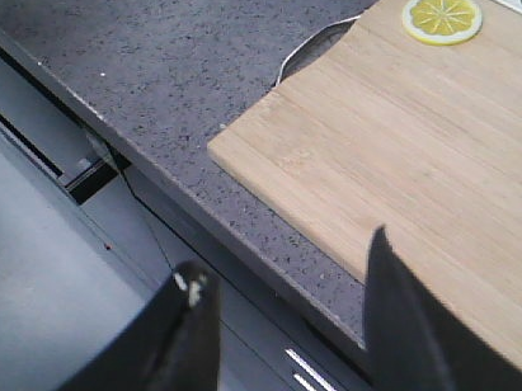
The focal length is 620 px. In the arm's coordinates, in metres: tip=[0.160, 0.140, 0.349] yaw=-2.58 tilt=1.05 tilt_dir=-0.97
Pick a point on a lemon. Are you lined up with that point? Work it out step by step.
Lemon: pixel (438, 17)
Spot straight below the gripper: below the picture
Error right in the picture ≈ 0.104 m
Error up in the picture ≈ 0.313 m
Picture right, in the arm's axes = (cos(yaw), sin(yaw)) = (cos(-2.58), sin(-2.58)) = (-0.846, -0.533)
Picture up, in the arm's axes = (-sin(yaw), cos(yaw)) = (0.533, -0.846)
Move = error right × picture right + error up × picture up = 0.104 × (-0.846, -0.533) + 0.313 × (0.533, -0.846) = (0.079, -0.320) m
Goal = tip + move = (0.160, 0.140) + (0.079, -0.320) = (0.239, -0.180) m
Length of the move = √(0.079² + (-0.320)²) = 0.330 m
Lined up (within 0.02 m)? 0.330 ≥ 0.02, so no
